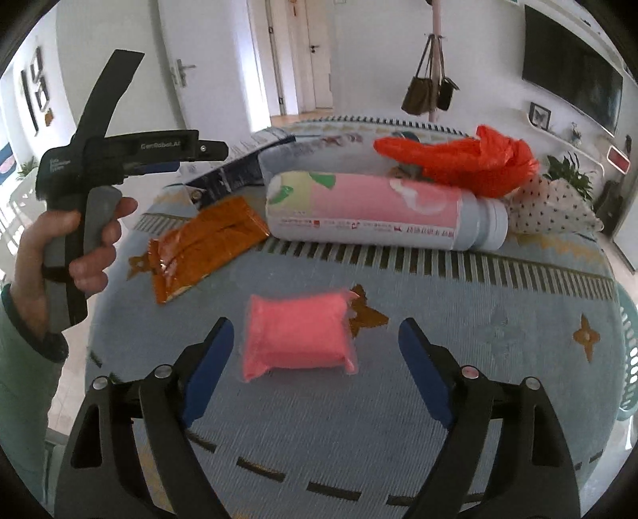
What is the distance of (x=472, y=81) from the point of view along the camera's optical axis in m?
1.027

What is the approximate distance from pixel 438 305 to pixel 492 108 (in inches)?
70.67

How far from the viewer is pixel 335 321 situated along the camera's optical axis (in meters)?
0.120

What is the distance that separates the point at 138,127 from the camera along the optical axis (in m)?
0.894

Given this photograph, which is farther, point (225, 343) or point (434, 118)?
point (434, 118)

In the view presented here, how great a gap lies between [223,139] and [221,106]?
258 mm

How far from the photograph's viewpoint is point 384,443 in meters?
0.090

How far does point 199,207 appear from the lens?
0.228 metres

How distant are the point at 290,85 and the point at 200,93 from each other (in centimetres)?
184.1

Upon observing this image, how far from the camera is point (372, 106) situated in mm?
1448

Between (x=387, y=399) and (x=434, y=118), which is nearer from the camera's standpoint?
(x=387, y=399)

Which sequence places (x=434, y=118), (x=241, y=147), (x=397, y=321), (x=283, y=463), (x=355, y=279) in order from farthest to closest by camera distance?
(x=434, y=118), (x=241, y=147), (x=355, y=279), (x=397, y=321), (x=283, y=463)

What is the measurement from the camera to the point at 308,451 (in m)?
0.091

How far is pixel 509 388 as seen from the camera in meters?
0.058

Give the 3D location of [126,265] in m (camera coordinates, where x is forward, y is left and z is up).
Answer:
(0.190, 0.192, -0.006)

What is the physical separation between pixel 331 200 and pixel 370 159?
6.9cm

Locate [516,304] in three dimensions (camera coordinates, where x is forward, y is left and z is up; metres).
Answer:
(0.126, -0.137, -0.031)
